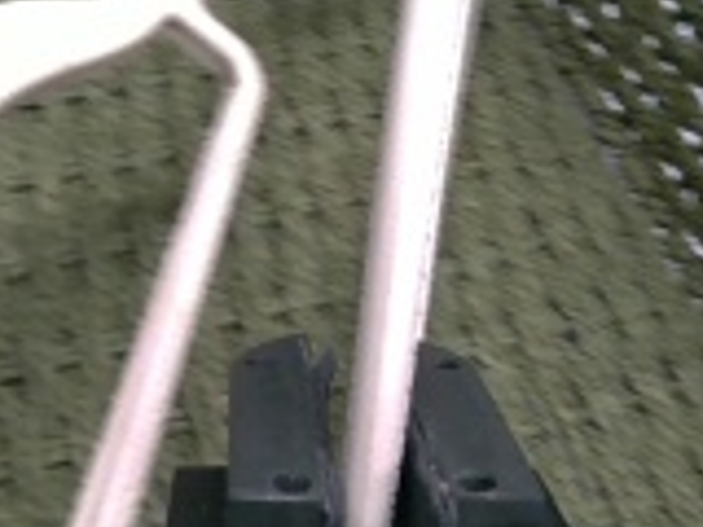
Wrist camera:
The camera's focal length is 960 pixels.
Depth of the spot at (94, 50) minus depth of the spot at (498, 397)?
-4.7 cm

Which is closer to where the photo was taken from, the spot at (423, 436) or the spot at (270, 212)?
The spot at (423, 436)

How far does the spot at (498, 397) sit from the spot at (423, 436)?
14.4 cm

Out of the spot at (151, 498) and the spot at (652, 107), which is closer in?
The spot at (151, 498)

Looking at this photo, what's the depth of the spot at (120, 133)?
25.1 cm

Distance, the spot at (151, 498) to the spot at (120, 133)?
10.1 cm

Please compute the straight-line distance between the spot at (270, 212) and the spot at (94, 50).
7.5 cm

